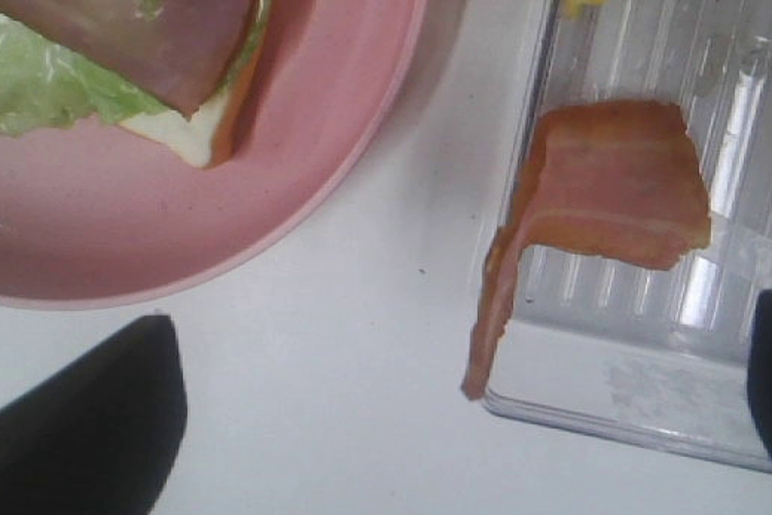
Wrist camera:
Compute the x-y correction (gripper frame, no approach) needed to point the gripper at the white bread slice at 201,137. In centimetres, please. left 6.8 centimeters; up 0.5 centimeters
Left or right of the gripper: the pink plate at 94,219? left
